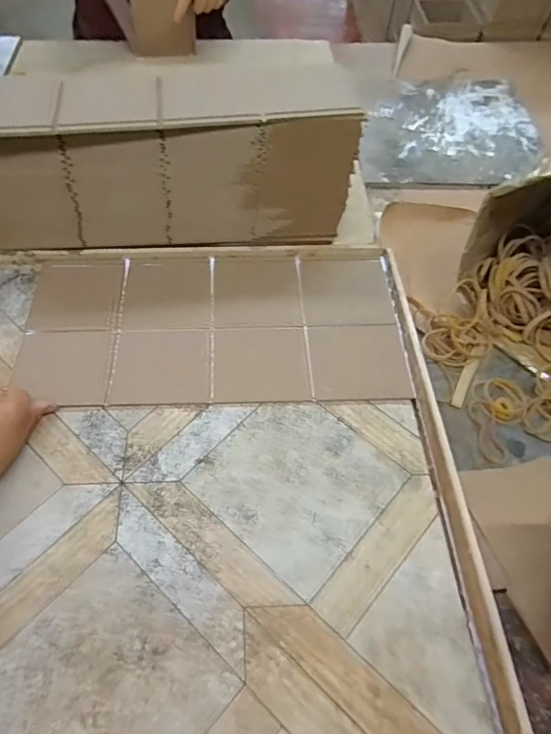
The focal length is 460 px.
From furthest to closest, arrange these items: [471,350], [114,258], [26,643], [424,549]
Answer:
[114,258] > [471,350] > [424,549] > [26,643]

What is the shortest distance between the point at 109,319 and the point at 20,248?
0.17 metres

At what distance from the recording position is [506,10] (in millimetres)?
958

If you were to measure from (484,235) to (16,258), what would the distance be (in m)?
0.56

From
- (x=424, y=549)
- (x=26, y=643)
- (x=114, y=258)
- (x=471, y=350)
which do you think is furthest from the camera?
(x=114, y=258)

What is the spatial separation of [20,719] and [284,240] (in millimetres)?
564

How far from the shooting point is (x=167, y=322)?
21.70 inches

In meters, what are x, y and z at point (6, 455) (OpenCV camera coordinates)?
(-0.254, 0.084, 0.413)

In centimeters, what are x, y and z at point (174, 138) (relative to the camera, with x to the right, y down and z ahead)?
(-11.4, -25.0, 51.9)

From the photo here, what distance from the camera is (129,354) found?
52.0cm

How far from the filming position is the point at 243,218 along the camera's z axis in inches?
23.39

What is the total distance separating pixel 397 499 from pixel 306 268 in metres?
0.31

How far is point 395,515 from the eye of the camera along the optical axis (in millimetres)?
432

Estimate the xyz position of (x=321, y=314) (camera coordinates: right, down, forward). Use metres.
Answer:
(0.054, -0.063, 0.572)

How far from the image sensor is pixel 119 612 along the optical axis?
0.37 m

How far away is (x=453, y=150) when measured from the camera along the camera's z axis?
77.1 centimetres

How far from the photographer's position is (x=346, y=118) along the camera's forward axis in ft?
1.71

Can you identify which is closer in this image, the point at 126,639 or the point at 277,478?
the point at 126,639

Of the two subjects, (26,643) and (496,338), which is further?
(496,338)

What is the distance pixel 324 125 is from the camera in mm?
525

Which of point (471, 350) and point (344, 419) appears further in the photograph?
point (471, 350)

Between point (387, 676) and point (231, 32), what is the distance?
1.32 m

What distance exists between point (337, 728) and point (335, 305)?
424 mm
